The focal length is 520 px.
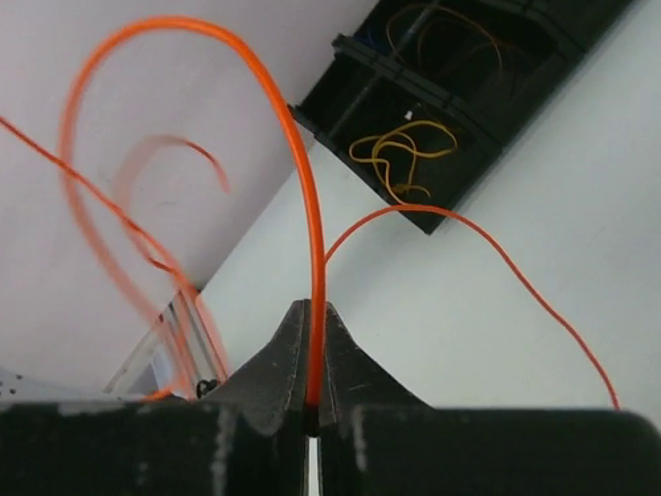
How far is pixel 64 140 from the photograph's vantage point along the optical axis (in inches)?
26.37

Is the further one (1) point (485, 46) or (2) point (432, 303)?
(1) point (485, 46)

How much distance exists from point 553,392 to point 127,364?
73.6 centimetres

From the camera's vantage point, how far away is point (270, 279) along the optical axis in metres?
0.751

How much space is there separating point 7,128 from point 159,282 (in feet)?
1.096

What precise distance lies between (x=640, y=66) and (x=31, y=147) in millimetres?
707

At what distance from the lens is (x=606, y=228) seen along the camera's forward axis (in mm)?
473

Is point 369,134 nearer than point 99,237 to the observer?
Yes

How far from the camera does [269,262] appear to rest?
0.768 metres

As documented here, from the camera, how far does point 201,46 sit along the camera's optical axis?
0.687 meters

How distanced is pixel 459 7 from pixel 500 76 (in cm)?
9.3

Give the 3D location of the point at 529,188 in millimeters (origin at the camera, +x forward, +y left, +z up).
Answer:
(537, -205, 61)

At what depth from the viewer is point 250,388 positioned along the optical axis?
85 millimetres

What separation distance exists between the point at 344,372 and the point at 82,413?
6.3 cm

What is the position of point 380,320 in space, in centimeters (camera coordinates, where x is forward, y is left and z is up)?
(59.8, -5.7, -8.4)

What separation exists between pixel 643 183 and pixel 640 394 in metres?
0.186

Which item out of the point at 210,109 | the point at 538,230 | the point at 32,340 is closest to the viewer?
the point at 538,230

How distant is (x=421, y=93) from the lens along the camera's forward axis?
57.1 cm

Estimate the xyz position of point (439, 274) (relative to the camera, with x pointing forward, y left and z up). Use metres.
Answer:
(0.569, -0.119, -0.029)

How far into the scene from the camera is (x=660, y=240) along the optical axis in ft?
1.446

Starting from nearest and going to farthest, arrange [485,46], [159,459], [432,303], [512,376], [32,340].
1. [159,459]
2. [512,376]
3. [432,303]
4. [485,46]
5. [32,340]

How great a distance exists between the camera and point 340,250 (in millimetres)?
680

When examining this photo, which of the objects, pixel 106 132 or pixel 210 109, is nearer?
pixel 106 132
